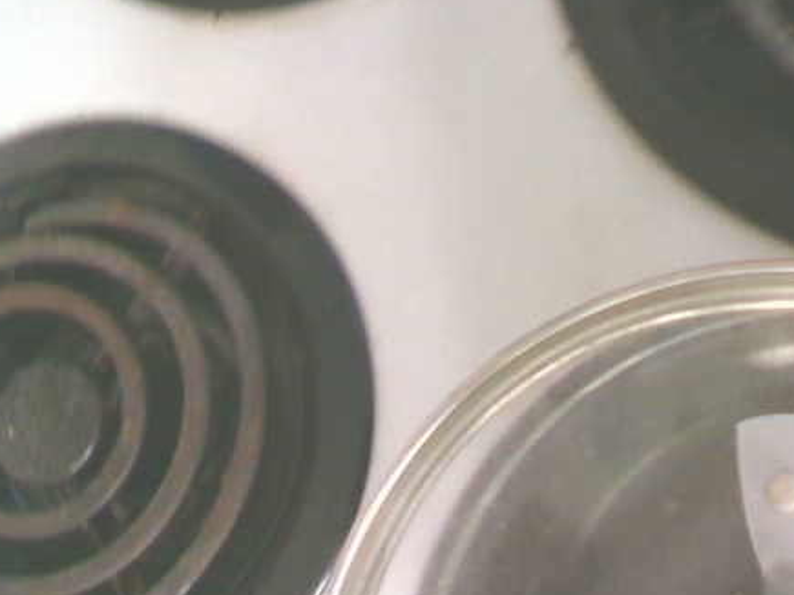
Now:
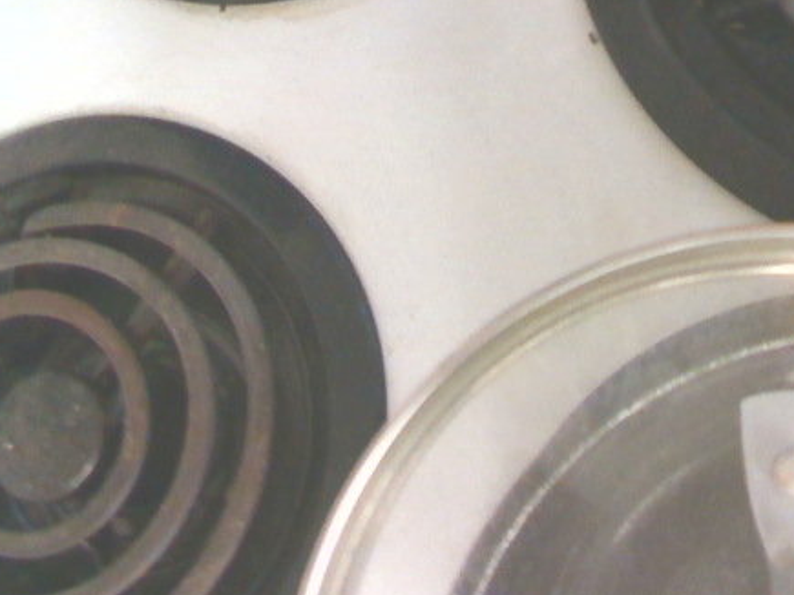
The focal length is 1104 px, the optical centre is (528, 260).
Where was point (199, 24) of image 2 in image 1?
[194, 32]
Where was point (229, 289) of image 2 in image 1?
[223, 283]
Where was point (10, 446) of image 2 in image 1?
[12, 432]
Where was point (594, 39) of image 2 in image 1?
[569, 49]
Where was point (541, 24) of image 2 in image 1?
[519, 35]
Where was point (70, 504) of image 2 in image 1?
[70, 488]
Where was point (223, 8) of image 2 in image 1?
[217, 18]
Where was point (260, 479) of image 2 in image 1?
[253, 462]
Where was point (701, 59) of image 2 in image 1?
[670, 68]
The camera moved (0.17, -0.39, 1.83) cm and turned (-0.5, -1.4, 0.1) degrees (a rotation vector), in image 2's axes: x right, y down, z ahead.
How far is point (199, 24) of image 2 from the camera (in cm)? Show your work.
Match in image 1: (194, 32)
Lens distortion: small
With the camera's turn undone = (194, 32) rotated by (0.5, 1.4, -0.1) degrees = (222, 24)
Parallax in x = 222 - 199 = 23 px
Pixels from centre = 222 - 528 = -306 px
Depth = (focal length × move right - pixels from centre × move ahead) / parallax = (1104 × 0.17 - (-306) × 1.83) / 23 = (187.68 - (-559.98)) / 23 = 747.66 / 23 = 32.5 cm
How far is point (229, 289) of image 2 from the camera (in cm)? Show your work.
Match in image 1: (223, 283)
Lens distortion: small
With the camera's turn undone = (223, 283) rotated by (0.5, 1.4, -0.1) degrees = (252, 274)
Parallax in x = 252 - 229 = 23 px
Pixels from centre = 252 - 528 = -276 px
Depth = (focal length × move right - pixels from centre × move ahead) / parallax = (1104 × 0.17 - (-276) × 1.83) / 23 = (187.68 - (-505.08)) / 23 = 692.76 / 23 = 30.1 cm
